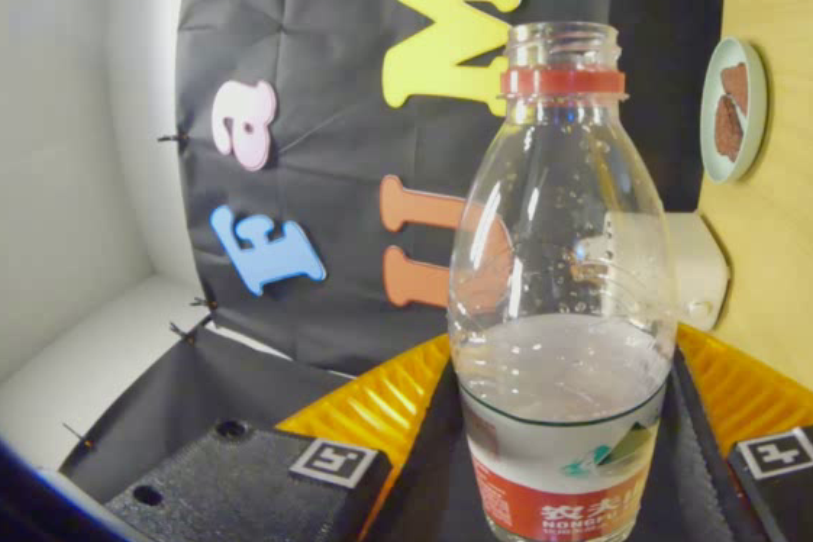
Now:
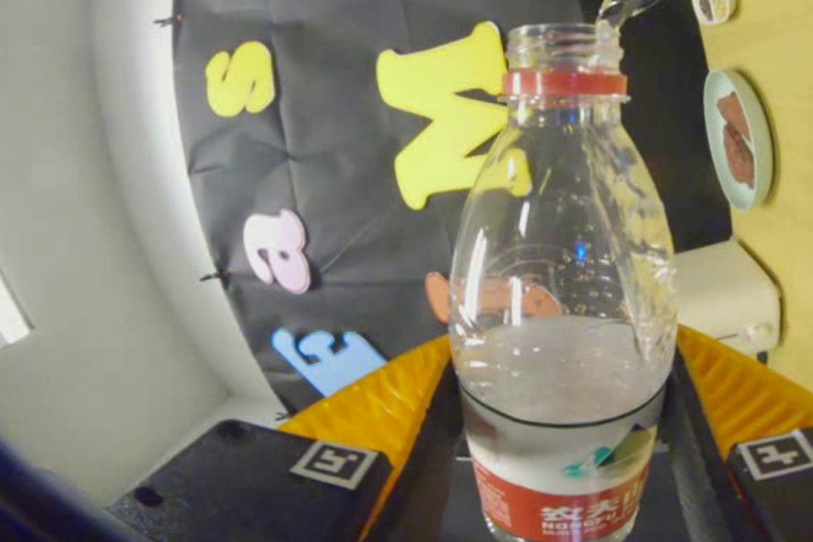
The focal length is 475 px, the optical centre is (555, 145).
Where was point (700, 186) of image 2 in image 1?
[676, 151]
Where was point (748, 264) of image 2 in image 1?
[705, 239]
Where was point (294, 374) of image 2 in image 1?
[224, 257]
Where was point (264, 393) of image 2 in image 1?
[188, 275]
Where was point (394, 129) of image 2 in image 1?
[394, 23]
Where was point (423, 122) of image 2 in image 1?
[425, 22]
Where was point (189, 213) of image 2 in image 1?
[166, 69]
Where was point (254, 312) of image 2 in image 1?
[201, 183]
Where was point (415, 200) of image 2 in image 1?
[394, 98]
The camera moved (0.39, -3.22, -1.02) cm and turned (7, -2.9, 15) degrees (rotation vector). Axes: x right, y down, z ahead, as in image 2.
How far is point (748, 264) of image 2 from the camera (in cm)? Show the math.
In image 1: (705, 239)
Lens distortion: too large to triangulate
Estimated depth ≈ 55.4 cm
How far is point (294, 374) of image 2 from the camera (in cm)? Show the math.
In image 1: (224, 257)
Lens distortion: too large to triangulate
Estimated depth ≈ 107.1 cm
